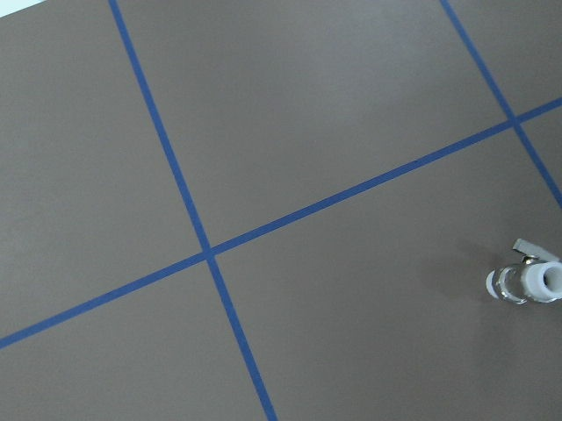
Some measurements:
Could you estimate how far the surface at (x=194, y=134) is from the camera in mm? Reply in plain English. Around 490 mm.
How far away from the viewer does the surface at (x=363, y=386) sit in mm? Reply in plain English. Approximately 434 mm.
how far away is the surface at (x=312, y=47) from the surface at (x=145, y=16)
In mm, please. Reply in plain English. Roughly 218 mm in a straight line.
